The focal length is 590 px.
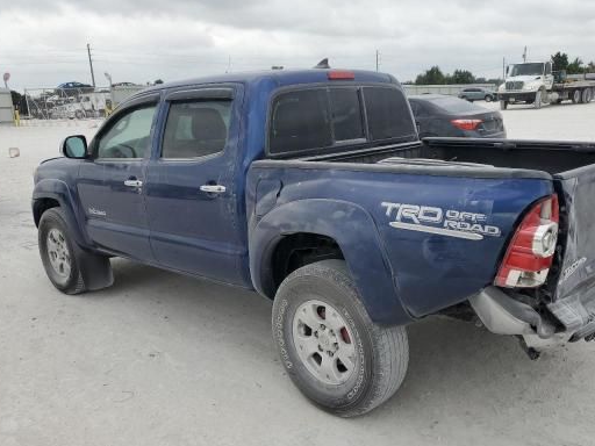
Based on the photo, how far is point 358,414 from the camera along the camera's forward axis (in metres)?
3.21

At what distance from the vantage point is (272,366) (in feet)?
13.0

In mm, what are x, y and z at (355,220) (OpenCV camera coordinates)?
(289, -15, 2967)

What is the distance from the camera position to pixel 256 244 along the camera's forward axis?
3565 millimetres

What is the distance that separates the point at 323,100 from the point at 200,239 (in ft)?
4.20

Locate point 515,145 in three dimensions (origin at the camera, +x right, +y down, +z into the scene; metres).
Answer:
(1.62, -0.57, 4.35)

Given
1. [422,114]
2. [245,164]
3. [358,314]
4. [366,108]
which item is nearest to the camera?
[358,314]

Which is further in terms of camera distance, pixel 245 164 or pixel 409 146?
pixel 409 146

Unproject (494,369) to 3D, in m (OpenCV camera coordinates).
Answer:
(1.25, 0.94, 3.72)

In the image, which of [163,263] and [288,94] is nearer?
[288,94]

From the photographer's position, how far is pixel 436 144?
15.8ft

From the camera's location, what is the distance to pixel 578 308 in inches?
108

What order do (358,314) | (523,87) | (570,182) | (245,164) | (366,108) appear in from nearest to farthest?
(570,182), (358,314), (245,164), (366,108), (523,87)

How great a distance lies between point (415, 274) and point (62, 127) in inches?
1360

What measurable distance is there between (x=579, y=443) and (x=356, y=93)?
266cm

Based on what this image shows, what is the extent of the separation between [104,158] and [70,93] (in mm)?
39302

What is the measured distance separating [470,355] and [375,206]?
63.8 inches

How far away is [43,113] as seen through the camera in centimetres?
4258

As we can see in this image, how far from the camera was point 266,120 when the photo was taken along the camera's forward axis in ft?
12.2

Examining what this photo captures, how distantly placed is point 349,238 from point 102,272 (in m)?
3.35

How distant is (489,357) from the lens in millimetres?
3881

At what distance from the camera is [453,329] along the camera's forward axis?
4348 mm

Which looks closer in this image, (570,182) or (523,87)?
(570,182)
